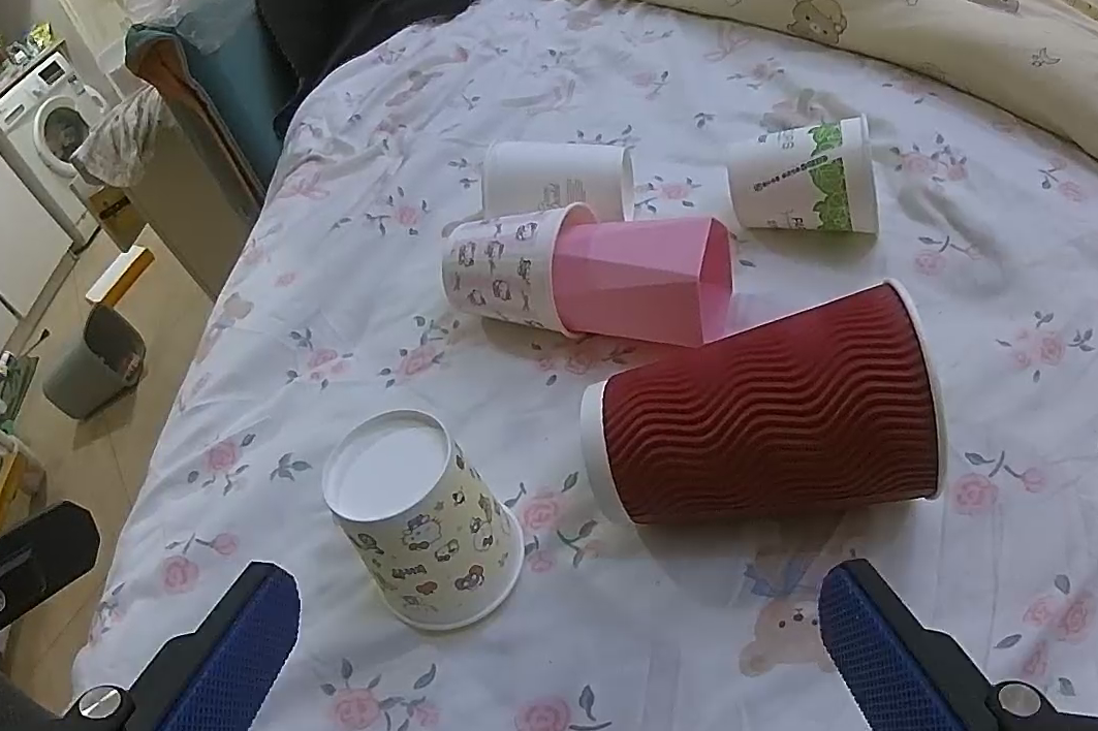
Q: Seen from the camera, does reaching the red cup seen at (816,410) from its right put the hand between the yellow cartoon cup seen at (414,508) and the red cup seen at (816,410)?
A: no
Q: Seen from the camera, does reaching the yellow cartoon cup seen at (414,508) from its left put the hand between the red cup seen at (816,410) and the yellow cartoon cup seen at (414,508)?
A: no
